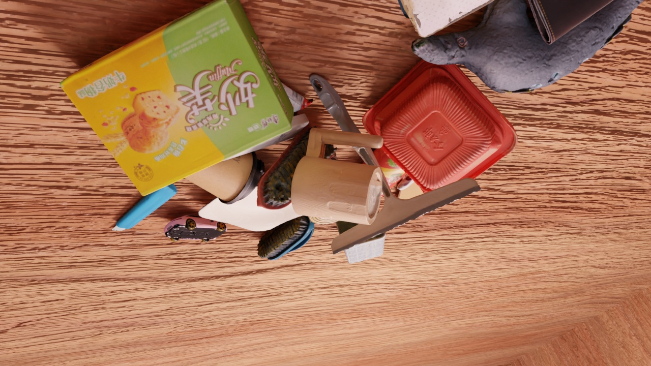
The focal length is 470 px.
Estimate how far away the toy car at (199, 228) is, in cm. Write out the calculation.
Opposite edges: (164, 227), (226, 229)
Actual size parallel to the image plane ≈ 11.2 cm
Size in the image = √((226 − 164)² + (229 − 227)²) = 62 px
Depth = focal length × actual size / size in the image = 470 × 11.2 / 62 = 84.9 cm
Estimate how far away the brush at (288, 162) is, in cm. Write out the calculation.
Opposite edges: (262, 207), (327, 144)
Actual size parallel to the image plane ≈ 13.8 cm
Size in the image = √((327 − 262)² + (207 − 144)²) = 91 px
Depth = focal length × actual size / size in the image = 470 × 13.8 / 91 = 71.3 cm
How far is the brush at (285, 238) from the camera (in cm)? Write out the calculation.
Opposite edges: (257, 252), (314, 224)
Actual size parallel to the image plane ≈ 12.6 cm
Size in the image = √((314 − 257)² + (252 − 224)²) = 64 px
Depth = focal length × actual size / size in the image = 470 × 12.6 / 64 = 92.5 cm
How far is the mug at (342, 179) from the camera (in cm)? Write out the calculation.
Opposite edges: (336, 131), (336, 220)
Actual size parallel to the image plane ≈ 12.2 cm
Size in the image = 220 − 131 = 89 px
Depth = focal length × actual size / size in the image = 470 × 12.2 / 89 = 64.4 cm
